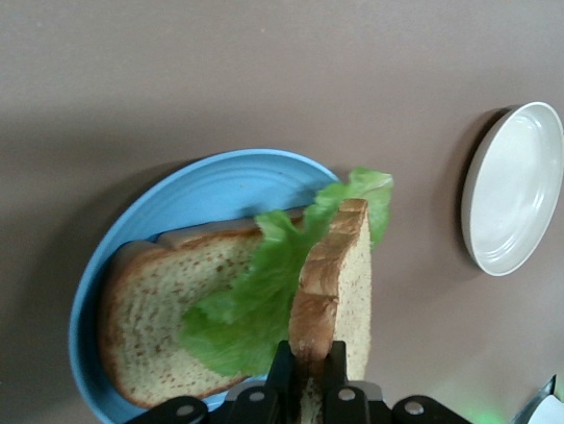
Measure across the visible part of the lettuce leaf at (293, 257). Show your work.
Actual size ≈ 16.1 cm
Edges: (203, 362), (369, 169)
Size in the image = √((369 − 203)² + (362 − 169)²) = 255 px
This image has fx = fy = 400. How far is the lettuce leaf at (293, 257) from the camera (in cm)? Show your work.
Depth = focal length × actual size ÷ size in the image = 400 × 16.1 ÷ 255 = 25.3 cm
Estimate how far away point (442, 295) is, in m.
0.448
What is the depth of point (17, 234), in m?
0.192
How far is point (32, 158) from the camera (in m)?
0.188
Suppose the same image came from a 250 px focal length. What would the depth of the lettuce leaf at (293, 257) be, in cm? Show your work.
Depth = focal length × actual size ÷ size in the image = 250 × 16.1 ÷ 255 = 15.8 cm
